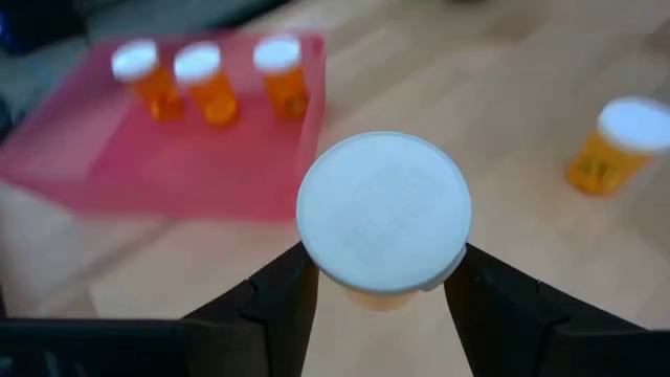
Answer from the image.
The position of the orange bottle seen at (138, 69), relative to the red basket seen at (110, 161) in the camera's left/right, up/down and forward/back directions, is 1.5 in right, 3.4 in up and 0.6 in back.
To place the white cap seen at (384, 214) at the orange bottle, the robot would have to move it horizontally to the left in the image.
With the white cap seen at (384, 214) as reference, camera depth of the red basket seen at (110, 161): farther.
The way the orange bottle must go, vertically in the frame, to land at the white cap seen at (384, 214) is down.
